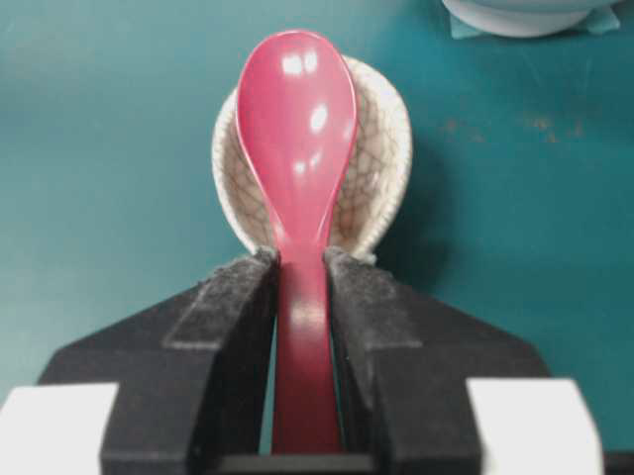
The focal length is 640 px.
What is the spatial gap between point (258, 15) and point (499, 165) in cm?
13.0

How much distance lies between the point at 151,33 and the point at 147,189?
0.087 meters

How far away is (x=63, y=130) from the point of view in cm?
26.0

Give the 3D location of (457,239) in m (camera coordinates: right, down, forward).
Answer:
(0.048, -0.002, 0.216)

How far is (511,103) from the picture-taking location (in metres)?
0.246

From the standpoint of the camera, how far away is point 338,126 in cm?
18.1

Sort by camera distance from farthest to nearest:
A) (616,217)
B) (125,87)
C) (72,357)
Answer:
(125,87) → (616,217) → (72,357)

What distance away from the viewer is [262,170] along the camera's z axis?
0.179 m

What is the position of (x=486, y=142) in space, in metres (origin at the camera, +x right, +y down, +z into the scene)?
(0.064, -0.039, 0.237)

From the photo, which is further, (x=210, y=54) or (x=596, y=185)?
(x=210, y=54)

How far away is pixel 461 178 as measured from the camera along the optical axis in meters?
0.229

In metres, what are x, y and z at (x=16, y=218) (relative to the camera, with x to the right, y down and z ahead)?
(-0.110, -0.011, 0.238)

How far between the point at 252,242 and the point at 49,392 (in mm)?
120

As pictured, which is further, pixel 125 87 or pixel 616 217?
pixel 125 87

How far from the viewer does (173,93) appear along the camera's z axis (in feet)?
0.870

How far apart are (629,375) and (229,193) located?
0.131 metres

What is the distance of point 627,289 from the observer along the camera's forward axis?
20.1cm

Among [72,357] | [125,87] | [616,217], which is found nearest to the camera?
[72,357]

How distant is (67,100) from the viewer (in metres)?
0.268

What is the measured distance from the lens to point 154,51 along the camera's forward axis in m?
0.279

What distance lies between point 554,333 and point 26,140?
21.0cm

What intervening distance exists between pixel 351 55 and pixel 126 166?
4.00 inches
